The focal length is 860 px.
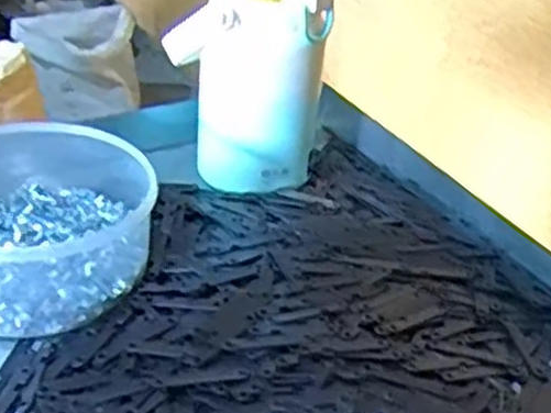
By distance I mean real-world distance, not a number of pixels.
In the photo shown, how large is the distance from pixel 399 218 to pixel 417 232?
0.063ft

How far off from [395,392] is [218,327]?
11.1 cm

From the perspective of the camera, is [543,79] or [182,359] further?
[543,79]

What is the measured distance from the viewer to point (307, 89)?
2.050ft

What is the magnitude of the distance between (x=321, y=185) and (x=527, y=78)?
3.298 ft

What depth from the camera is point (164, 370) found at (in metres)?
0.490

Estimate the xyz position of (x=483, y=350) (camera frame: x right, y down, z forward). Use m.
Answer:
(0.126, 0.088, 0.516)

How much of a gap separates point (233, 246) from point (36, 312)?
136 mm

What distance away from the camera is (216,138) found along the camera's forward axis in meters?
0.653

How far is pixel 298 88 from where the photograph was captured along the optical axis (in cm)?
61.6

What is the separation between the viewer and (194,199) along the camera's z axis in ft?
2.125

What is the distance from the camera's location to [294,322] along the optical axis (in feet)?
1.682

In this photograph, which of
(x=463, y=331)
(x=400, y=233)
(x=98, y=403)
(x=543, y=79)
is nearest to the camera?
(x=98, y=403)

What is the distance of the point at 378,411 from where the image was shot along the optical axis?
0.454 metres

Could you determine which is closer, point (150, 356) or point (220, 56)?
point (150, 356)

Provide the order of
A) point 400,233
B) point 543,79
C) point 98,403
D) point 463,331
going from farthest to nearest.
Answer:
point 543,79 → point 400,233 → point 463,331 → point 98,403

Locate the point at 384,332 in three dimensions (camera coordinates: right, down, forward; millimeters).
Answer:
(66, 76, 515)

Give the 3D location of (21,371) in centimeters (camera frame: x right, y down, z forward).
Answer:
(-14.0, 9.2, 49.2)

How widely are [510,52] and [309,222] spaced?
3.590 ft

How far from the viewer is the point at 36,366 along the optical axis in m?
0.495

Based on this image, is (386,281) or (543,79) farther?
(543,79)

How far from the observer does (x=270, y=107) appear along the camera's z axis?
0.622m

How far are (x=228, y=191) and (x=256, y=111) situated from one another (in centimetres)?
6.9
